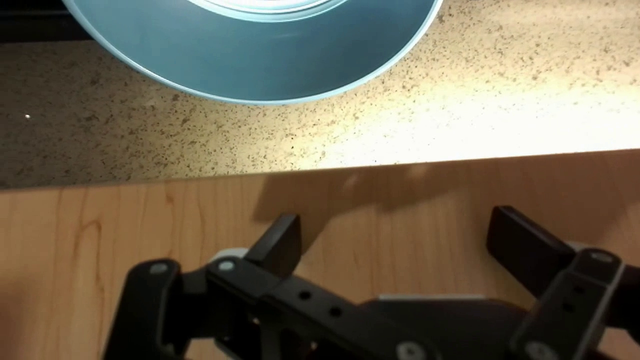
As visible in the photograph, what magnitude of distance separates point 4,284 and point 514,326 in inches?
7.75

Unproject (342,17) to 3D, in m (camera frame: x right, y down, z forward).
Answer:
(0.024, -0.190, 0.427)

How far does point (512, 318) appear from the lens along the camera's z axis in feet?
0.29

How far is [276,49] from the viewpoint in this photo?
43.2 centimetres

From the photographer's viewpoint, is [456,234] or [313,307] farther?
[456,234]

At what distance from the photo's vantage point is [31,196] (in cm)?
17.0

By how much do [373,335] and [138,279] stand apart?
66 millimetres

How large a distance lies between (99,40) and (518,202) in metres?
0.33

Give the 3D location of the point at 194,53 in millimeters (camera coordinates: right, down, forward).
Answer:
(-129, -128, 368)

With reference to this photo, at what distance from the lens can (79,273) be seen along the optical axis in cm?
15.9

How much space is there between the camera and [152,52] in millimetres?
337

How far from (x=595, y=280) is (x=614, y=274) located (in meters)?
0.02

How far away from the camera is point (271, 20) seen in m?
0.44

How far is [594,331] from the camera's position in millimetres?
79

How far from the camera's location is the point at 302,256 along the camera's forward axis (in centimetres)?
15.9

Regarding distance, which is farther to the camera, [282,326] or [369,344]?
[282,326]

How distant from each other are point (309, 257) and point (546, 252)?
8.9 cm

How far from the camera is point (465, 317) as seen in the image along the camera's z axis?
0.294 feet

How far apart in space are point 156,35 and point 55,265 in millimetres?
256

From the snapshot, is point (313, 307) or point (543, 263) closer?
point (313, 307)

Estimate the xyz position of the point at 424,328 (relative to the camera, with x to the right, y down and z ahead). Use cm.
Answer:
(2.4, 3.5, 8.6)

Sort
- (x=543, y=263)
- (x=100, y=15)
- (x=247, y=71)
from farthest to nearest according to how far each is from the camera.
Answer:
(x=247, y=71) > (x=100, y=15) > (x=543, y=263)

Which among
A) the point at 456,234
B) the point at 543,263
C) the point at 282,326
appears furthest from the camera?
the point at 456,234
